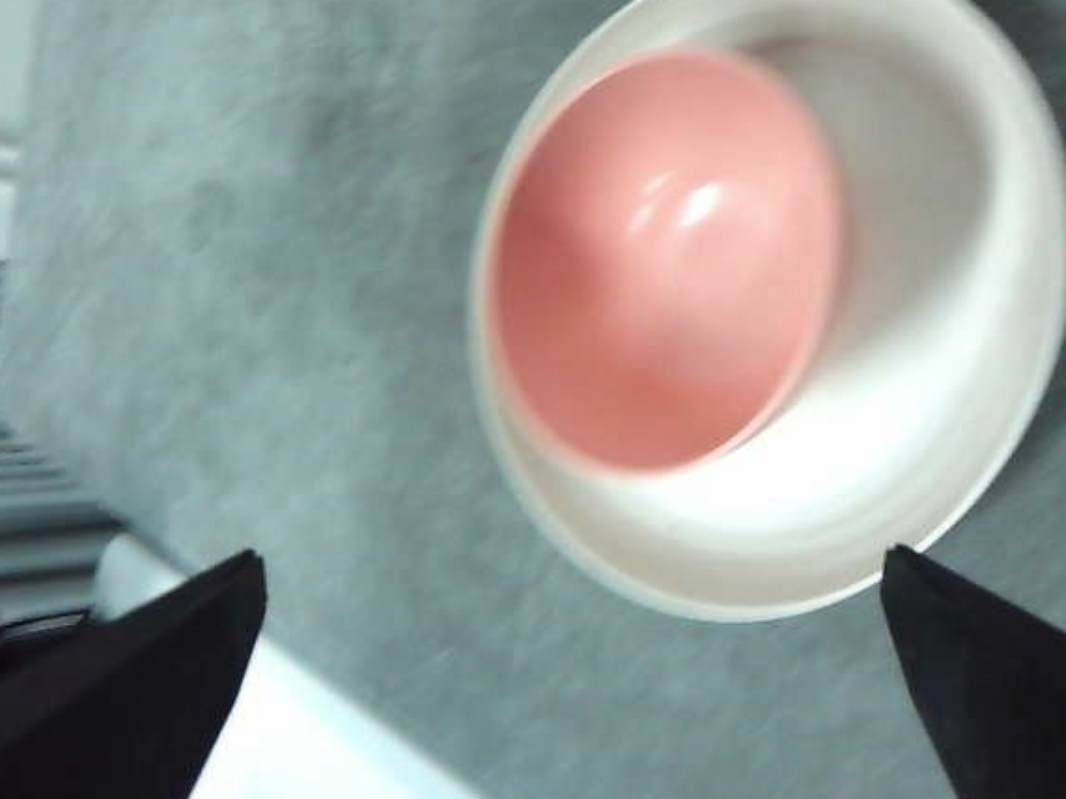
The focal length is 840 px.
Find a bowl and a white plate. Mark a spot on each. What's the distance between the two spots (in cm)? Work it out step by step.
Bowl: pixel (667, 236), depth ≈ 29.7 cm
White plate: pixel (917, 402), depth ≈ 24.6 cm
Difference in the image plane ≈ 8.8 cm
Depth difference = 29.7 - 24.6 = 5.1 cm
Straight-line distance = √(difference in the image plane² + depth difference²) = √(8.8² + 5.1²) = 10.2 cm
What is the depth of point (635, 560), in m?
0.289
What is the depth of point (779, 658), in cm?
27.2
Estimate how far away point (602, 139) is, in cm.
27.2
